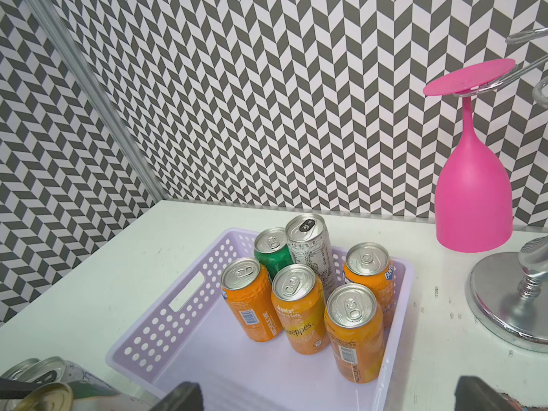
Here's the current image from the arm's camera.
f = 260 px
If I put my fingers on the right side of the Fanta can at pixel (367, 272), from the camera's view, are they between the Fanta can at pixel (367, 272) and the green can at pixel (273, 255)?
No

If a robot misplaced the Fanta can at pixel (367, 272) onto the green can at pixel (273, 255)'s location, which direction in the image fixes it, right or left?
Right

